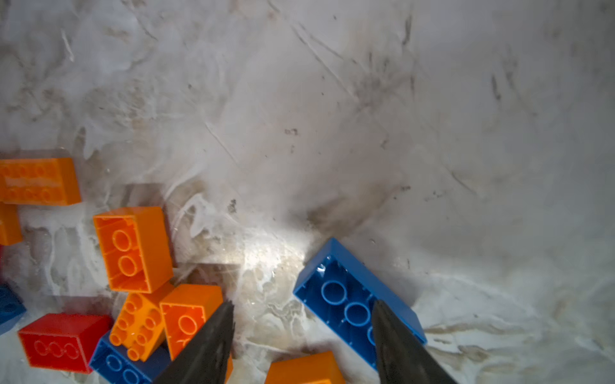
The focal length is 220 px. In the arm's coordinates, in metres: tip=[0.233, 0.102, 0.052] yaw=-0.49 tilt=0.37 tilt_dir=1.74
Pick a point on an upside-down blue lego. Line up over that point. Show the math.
Upside-down blue lego: pixel (346, 296)
Going straight down, the gripper lands at: (311, 280)
Gap right in the picture ≈ 0.018 m
Gap up in the picture ≈ -0.005 m
Picture right, in the arm's axes = (cos(yaw), sin(yaw)) = (cos(-0.49), sin(-0.49)) = (0.882, -0.471)
Picture up, in the arm's axes = (-sin(yaw), cos(yaw)) = (0.471, 0.882)
Move = gap right × picture right + gap up × picture up = 0.018 × (0.882, -0.471) + (-0.005) × (0.471, 0.882) = (0.014, -0.013) m
Target = tip + move = (0.233, 0.102) + (0.014, -0.013) = (0.247, 0.089) m
Length of the move = √(0.014² + (-0.013)²) = 0.019 m
Already lined up (within 0.02 m)? 0.019 < 0.02, so yes
